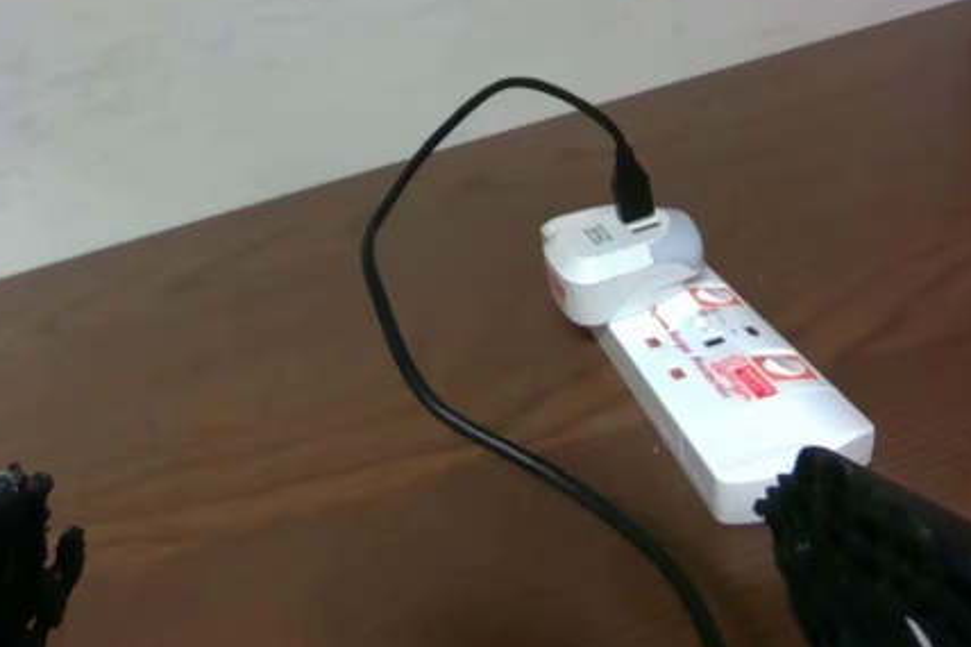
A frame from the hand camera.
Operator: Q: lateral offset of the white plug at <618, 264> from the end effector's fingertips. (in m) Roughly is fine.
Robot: From here, 0.10 meters to the right.
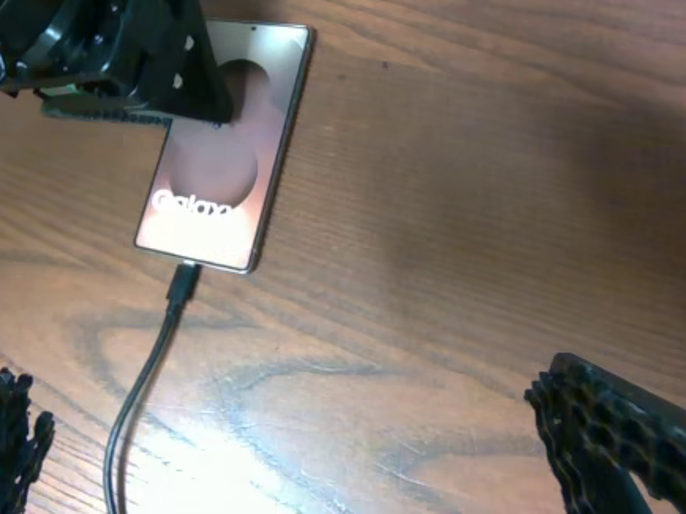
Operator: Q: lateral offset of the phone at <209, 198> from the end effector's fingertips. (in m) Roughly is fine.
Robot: From here, 0.04 meters to the left.
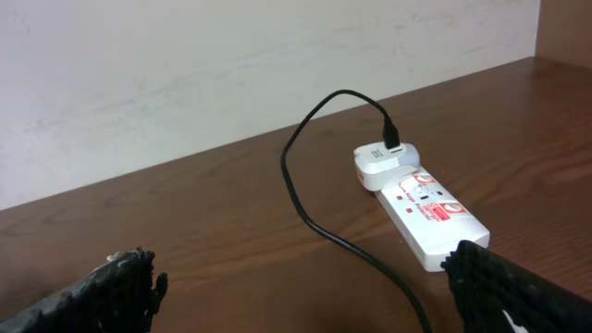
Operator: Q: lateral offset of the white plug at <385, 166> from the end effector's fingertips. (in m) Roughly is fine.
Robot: From here, 0.10 meters to the right.
